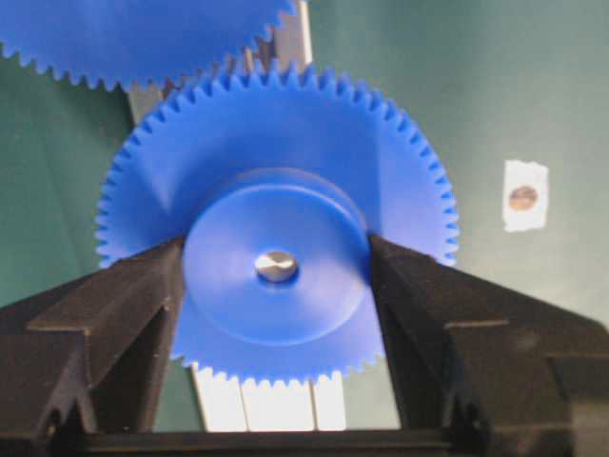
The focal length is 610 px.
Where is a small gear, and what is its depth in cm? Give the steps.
Pixel: (278, 167)
Edge pixels: (184, 299), (409, 119)
Size in the image = sqrt((409 - 184)^2 + (299 - 119)^2) = 288 px
Actual size: about 6.9 cm
Depth = focal length * actual size / size in the image = 610 * 6.9 / 288 = 14.6 cm
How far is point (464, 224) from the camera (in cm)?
25.6
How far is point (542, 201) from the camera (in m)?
0.251
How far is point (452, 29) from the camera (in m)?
0.216
